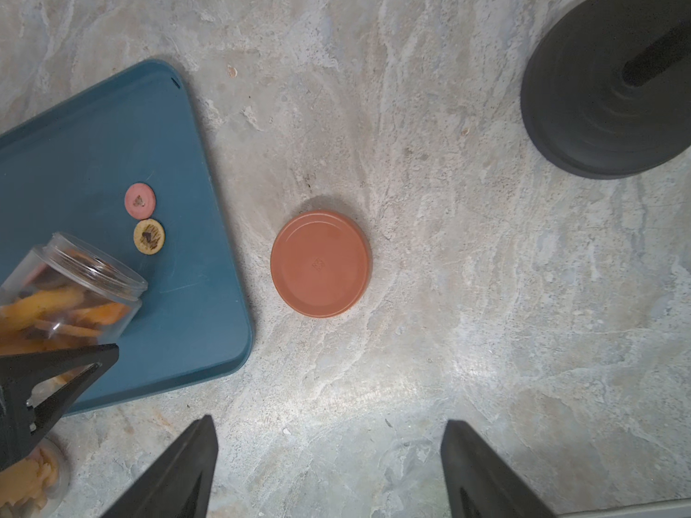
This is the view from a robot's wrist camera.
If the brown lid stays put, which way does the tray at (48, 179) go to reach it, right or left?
right
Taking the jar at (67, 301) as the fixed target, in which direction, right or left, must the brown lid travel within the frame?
left
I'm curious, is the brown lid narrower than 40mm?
no
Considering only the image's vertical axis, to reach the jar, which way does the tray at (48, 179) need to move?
down
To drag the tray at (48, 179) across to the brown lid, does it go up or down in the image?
down
